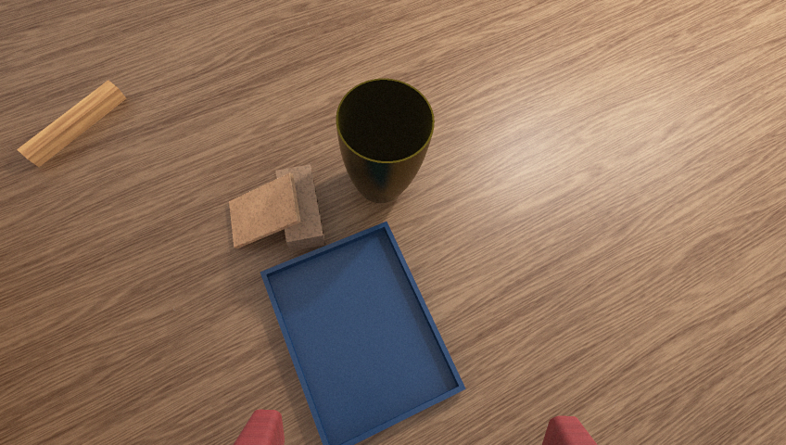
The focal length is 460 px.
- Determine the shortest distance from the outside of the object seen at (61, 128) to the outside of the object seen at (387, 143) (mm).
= 256
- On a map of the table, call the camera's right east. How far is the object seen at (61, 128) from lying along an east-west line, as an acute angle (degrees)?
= 51
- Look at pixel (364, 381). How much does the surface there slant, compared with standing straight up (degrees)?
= 90
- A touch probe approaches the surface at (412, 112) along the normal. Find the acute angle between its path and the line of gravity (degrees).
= 87
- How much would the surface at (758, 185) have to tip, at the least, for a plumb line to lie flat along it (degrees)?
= 90
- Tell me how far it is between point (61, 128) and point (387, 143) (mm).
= 326
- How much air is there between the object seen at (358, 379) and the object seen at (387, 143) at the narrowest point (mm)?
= 20
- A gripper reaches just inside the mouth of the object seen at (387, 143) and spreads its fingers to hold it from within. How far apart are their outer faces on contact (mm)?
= 76
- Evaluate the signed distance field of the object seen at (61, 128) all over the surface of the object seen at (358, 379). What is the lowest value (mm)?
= 248
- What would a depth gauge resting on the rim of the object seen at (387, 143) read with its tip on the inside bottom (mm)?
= 109
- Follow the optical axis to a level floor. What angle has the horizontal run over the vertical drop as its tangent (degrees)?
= 21
